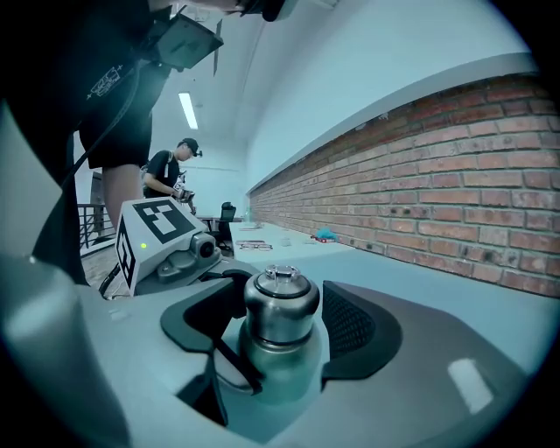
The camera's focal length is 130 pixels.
Question: Could you estimate how far the spot at pixel (309,264) is from the camera? Round it.
Answer: 0.5 m.

Question: Could you estimate how far the spot at pixel (214,213) is from the camera? Round it.
Answer: 3.4 m.

Question: Could you estimate how far the spot at pixel (276,187) is from the camera? Round it.
Answer: 1.7 m.

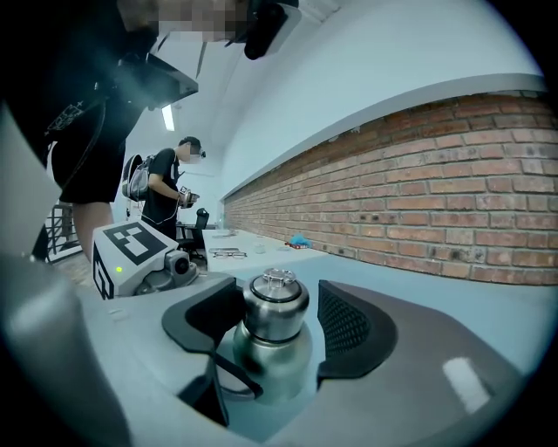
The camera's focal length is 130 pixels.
Question: Could you estimate how far the spot at pixel (200,127) is from the camera? Round it.
Answer: 2.4 m.

Question: Could you estimate how far the spot at pixel (207,173) is from the camera? Round it.
Answer: 3.3 m.

Question: Could you estimate how far the spot at pixel (350,209) is from the camera? Round it.
Answer: 0.6 m.

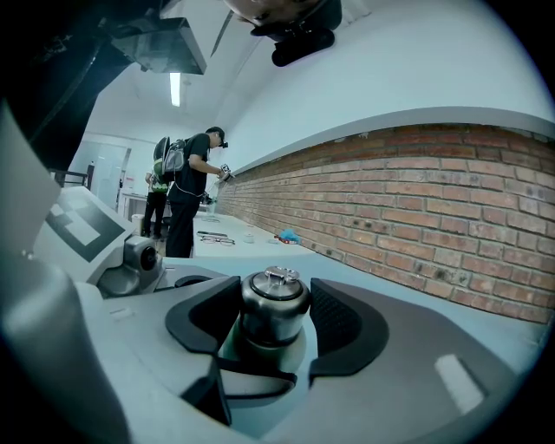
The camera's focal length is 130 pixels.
Question: Could you estimate how far the person located at (186,199) is from the camera? Round it.
Answer: 1.0 m.

Question: Could you estimate how far the spot at pixel (359,179) is from the camera? Round it.
Answer: 0.5 m.

Question: Could you estimate how far the spot at pixel (267,161) is from the camera? Round it.
Answer: 1.2 m.

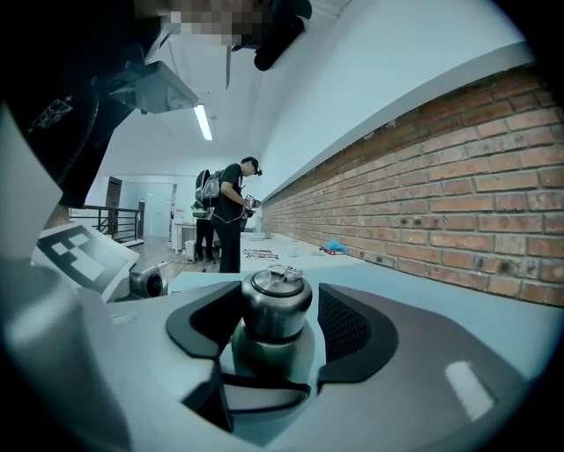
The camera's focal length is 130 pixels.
Question: Could you estimate how far the spot at pixel (176,182) is from the camera? Round it.
Answer: 3.0 m.

Question: Could you estimate how far the spot at pixel (174,228) is from the camera? Round it.
Answer: 2.4 m.

Question: Could you estimate how far the spot at pixel (315,149) is from the camera? Round it.
Answer: 0.8 m.

